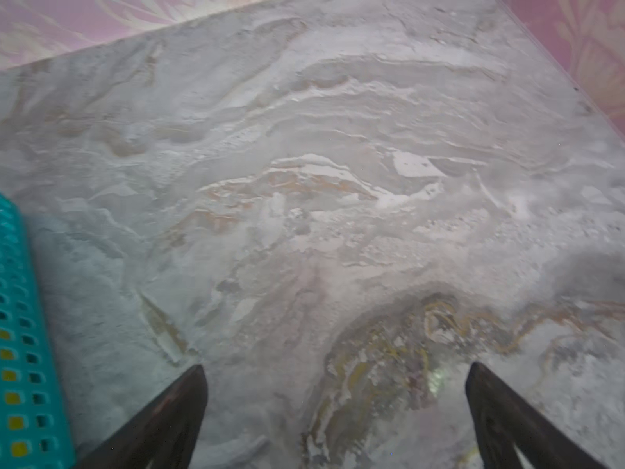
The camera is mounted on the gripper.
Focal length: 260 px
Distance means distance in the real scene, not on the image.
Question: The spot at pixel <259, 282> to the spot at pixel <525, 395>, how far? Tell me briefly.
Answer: Around 14.9 cm.

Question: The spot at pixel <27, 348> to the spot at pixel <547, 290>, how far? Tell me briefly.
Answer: Around 28.8 cm.

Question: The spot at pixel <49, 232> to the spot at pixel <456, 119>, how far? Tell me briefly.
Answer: Around 30.8 cm.

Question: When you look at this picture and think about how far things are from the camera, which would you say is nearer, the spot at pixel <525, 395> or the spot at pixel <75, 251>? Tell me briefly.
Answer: The spot at pixel <525, 395>, by the look of it.

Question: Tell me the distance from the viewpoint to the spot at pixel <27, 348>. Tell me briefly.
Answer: Roughly 15.9 cm.

